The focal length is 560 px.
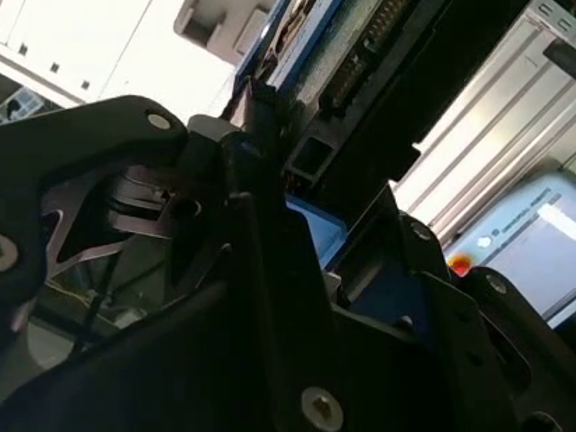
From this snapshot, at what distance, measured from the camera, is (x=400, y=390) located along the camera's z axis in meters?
0.09

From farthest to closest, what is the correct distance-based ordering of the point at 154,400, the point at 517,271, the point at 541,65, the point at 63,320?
the point at 63,320, the point at 517,271, the point at 541,65, the point at 154,400

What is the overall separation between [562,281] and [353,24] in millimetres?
760

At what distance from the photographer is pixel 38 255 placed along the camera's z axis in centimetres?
7.3

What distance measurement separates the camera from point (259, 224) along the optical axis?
96mm

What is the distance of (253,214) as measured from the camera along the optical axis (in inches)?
3.86

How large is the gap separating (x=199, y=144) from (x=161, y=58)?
55.2cm

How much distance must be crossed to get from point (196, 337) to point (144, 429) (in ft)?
0.05

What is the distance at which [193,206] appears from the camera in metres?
0.12

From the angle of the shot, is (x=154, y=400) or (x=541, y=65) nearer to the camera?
(x=154, y=400)

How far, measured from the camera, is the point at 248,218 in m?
0.10

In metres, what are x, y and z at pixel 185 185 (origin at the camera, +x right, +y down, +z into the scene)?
(-0.021, -0.006, 0.115)

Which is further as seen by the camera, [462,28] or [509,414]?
[462,28]

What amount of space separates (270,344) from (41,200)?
0.133ft

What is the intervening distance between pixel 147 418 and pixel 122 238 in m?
0.05

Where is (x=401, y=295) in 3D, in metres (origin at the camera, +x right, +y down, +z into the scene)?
(0.023, 0.016, 0.113)

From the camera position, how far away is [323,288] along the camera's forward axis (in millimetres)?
90

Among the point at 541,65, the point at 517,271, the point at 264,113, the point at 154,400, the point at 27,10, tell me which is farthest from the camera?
the point at 517,271

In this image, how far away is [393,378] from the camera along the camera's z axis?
0.09 meters

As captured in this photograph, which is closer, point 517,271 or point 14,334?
point 14,334

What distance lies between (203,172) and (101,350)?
2.14 inches

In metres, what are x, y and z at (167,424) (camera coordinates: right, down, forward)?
(-0.014, 0.024, 0.066)

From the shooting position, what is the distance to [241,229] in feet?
0.32
